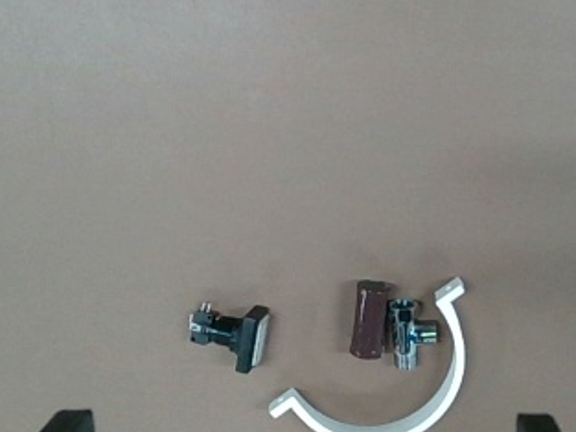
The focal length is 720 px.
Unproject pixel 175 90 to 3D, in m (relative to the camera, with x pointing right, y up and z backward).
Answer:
(-0.092, 0.104, -0.595)

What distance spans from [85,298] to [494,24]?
1.369 ft

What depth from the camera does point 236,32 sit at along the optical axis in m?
0.58

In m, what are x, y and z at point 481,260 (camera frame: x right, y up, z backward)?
(0.165, -0.038, -0.600)

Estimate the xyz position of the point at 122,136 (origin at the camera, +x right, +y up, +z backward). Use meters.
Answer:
(-0.137, 0.067, -0.607)

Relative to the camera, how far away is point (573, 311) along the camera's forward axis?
0.60 m

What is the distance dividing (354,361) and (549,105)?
0.28m

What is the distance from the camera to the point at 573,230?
587mm

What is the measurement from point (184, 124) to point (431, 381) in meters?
0.31

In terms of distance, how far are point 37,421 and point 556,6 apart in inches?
22.69

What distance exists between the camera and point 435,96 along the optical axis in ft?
1.89

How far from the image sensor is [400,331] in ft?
1.97

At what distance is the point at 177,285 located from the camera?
0.63m

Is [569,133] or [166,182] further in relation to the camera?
[166,182]

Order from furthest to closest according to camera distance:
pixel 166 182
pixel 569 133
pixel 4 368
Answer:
pixel 4 368 → pixel 166 182 → pixel 569 133

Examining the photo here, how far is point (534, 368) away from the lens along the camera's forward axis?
0.61 m

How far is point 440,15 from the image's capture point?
56.1 cm

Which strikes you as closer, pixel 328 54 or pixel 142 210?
pixel 328 54

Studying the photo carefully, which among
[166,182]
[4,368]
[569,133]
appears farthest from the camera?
[4,368]

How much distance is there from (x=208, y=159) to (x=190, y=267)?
9.6 centimetres

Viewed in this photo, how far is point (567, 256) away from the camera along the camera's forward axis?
59.2 centimetres

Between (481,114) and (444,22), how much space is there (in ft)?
0.27

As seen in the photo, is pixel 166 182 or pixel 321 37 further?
pixel 166 182
